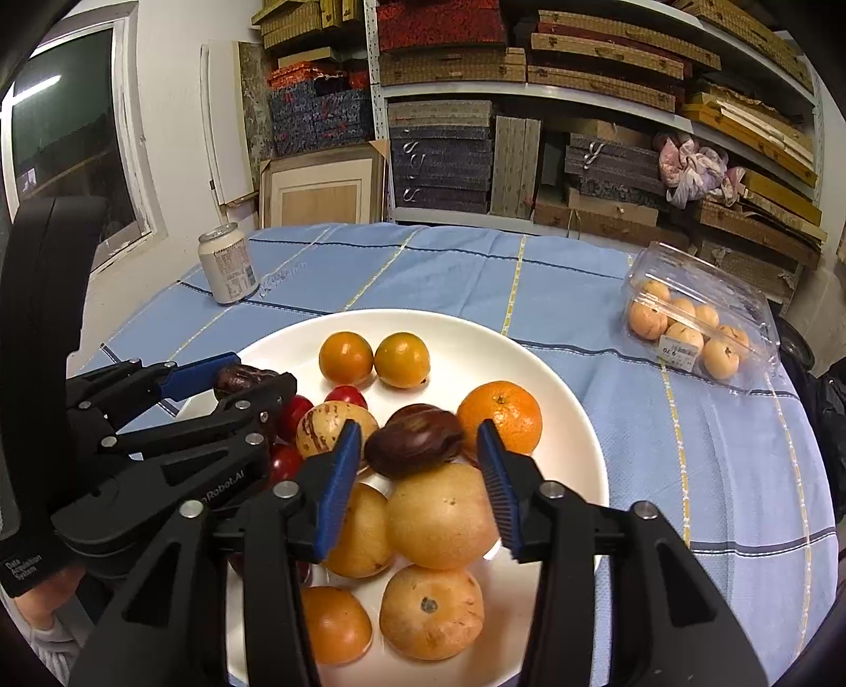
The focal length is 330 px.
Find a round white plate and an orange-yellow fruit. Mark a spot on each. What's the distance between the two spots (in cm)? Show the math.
Round white plate: at (468, 354), depth ≈ 23.0 cm
Orange-yellow fruit: at (345, 359), depth ≈ 21.3 cm
Gap in the image plane ≈ 8.5 cm
Depth gap = 23.0 - 21.3 = 1.7 cm
Total distance = √(gap in the image plane² + depth gap²) = √(8.5² + 1.7²) = 8.7 cm
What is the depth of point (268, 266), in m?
0.432
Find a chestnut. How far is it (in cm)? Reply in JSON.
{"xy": [418, 442], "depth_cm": 12.4}
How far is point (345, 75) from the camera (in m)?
1.145
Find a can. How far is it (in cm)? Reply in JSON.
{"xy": [224, 258], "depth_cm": 32.2}
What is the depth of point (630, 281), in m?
0.250
